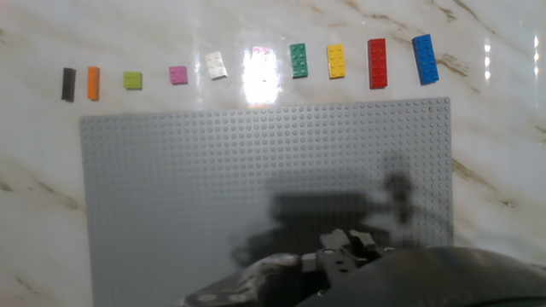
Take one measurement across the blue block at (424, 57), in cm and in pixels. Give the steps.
Actual size ≈ 4.9 cm
Edges: (420, 35), (430, 83)
Apparent size = √((430 − 420)² + (83 − 35)²) = 49 px
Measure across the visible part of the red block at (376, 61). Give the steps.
Actual size ≈ 4.9 cm
Edges: (376, 39), (378, 88)
Apparent size = √((378 − 376)² + (88 − 39)²) = 49 px
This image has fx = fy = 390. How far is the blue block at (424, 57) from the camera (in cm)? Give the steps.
Depth = focal length × actual size ÷ apparent size = 390 × 4.9 ÷ 49 = 39.0 cm
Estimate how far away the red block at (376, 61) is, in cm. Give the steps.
Depth = focal length × actual size ÷ apparent size = 390 × 4.9 ÷ 49 = 39.0 cm
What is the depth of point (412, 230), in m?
0.409
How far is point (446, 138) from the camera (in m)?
0.405
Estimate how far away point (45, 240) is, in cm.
39.9
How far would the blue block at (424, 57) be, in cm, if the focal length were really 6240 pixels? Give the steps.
Depth = focal length × actual size ÷ apparent size = 6240 × 4.9 ÷ 49 = 624.0 cm
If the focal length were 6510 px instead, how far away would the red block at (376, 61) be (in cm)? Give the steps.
Depth = focal length × actual size ÷ apparent size = 6510 × 4.9 ÷ 49 = 651.0 cm
